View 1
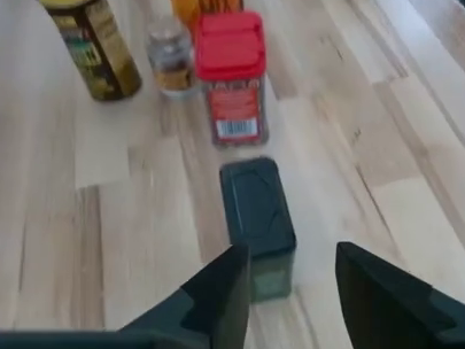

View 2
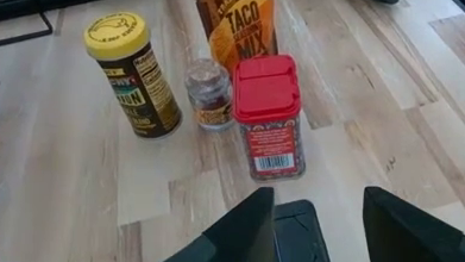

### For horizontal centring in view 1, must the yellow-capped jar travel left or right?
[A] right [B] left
A

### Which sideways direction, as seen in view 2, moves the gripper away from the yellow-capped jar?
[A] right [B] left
A

